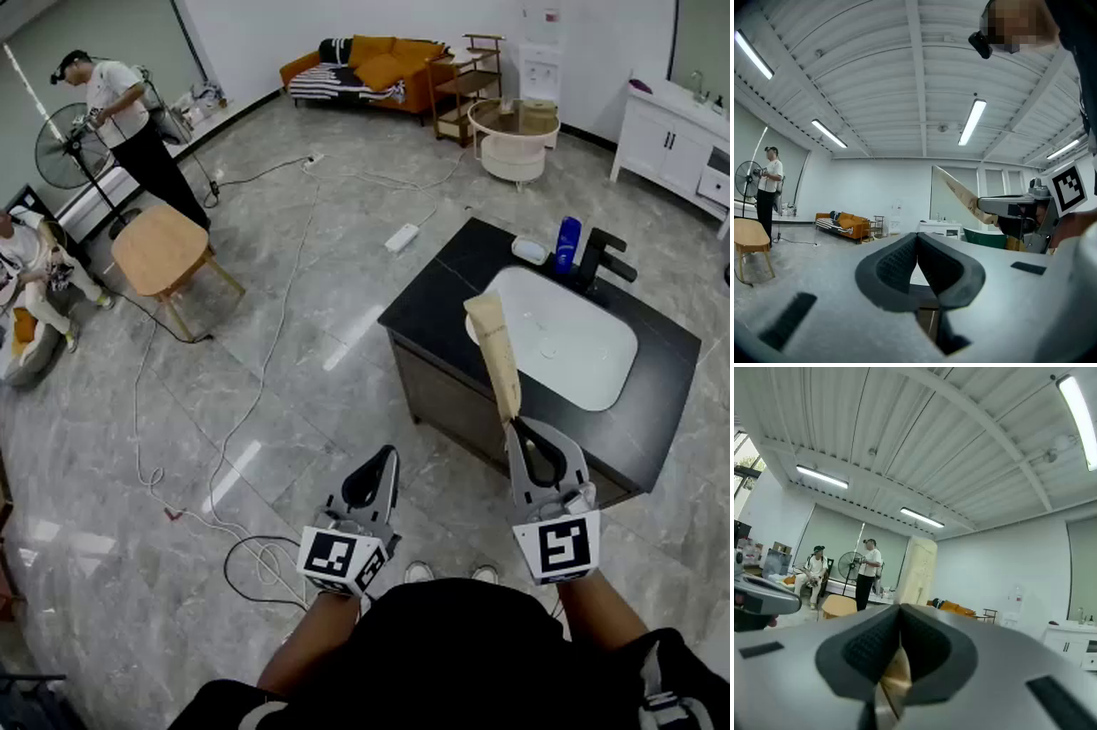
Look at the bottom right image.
Taking depth into account, the spot at pixel [777, 494] and the spot at pixel [866, 502] are 3.3 metres apart.
Taking depth into account, the spot at pixel [826, 594] and the spot at pixel [899, 458] are 4.1 metres apart.
Taking depth into account, the spot at pixel [914, 415] and the spot at pixel [1007, 599] are 3.3 metres apart.
From the camera's viewpoint, the farther of the spot at pixel [826, 594] and the spot at pixel [899, 458] is the spot at pixel [826, 594].
